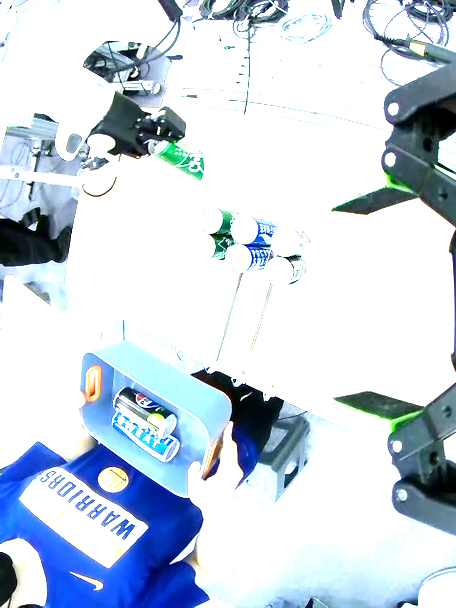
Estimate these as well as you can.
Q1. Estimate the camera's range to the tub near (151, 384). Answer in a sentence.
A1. In camera coordinates, the tub near (151, 384) has a depth of 0.534 meters.

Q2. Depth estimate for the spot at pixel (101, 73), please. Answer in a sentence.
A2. Looking through the camera, the spot at pixel (101, 73) is about 1.675 meters away.

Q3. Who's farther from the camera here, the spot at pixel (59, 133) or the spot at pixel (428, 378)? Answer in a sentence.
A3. When the spot at pixel (59, 133) and the spot at pixel (428, 378) are compared by camera distance, the farther is the spot at pixel (428, 378).

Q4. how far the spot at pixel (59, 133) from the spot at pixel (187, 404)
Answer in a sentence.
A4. The vector from the spot at pixel (59, 133) to the spot at pixel (187, 404) has a length of 0.452 meters.

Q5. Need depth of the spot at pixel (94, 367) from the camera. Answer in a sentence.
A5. The z-distance from the camera to the spot at pixel (94, 367) is 0.613 meters.

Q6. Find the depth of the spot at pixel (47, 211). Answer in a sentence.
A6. The z-distance from the camera to the spot at pixel (47, 211) is 2.390 meters.

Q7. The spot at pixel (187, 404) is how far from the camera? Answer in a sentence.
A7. From the viewpoint of this photo, the spot at pixel (187, 404) is 0.513 meters away.

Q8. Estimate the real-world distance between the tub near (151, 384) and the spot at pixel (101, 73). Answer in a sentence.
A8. The direct distance between the tub near (151, 384) and the spot at pixel (101, 73) works out to 2.033 meters.

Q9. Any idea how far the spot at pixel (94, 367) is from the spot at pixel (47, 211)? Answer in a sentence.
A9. Measured point to point, the spot at pixel (94, 367) and the spot at pixel (47, 211) are 2.300 meters apart.

